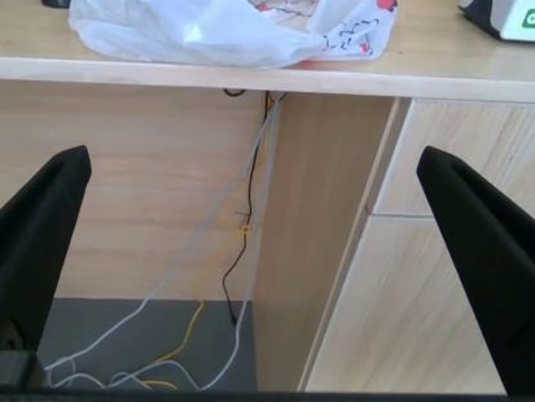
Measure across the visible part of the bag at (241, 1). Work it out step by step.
Real size: about 29.0 cm
Edge pixels: (71, 1), (395, 1)
Size in the image = 395 - 71 = 324 px
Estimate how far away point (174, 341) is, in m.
1.121
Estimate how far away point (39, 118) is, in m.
0.874
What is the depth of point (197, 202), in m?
1.002
